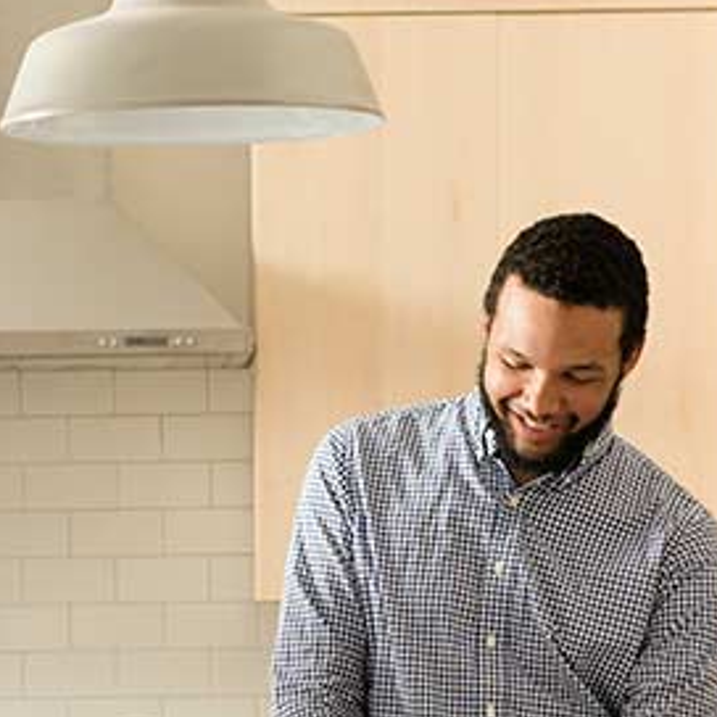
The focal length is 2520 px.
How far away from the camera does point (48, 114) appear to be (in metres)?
2.48

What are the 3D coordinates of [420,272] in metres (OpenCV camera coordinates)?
(0.10, -0.14, 4.23)

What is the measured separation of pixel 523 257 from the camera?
281 cm

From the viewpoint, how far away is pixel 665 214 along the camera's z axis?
4252 mm

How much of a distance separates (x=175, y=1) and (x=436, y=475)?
72 centimetres

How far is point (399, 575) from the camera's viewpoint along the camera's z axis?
293 centimetres

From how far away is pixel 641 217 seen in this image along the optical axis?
425cm

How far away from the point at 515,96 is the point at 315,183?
0.36 m

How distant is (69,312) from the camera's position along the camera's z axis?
4157 millimetres

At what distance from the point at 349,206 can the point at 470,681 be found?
1.49m

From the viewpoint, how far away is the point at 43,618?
15.0 feet

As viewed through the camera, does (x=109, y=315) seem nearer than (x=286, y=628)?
No

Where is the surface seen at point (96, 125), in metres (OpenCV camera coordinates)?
(-0.29, -0.26, 2.78)

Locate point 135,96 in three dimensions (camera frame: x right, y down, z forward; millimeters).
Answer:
(-214, -252, 2429)

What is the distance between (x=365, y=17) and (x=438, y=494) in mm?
1495

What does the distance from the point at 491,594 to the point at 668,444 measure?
53.3 inches

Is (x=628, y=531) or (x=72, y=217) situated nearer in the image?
(x=628, y=531)

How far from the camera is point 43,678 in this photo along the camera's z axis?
4.54m

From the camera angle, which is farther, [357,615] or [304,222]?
[304,222]

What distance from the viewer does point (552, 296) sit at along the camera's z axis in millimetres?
2761

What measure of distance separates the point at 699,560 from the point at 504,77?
1.52 m
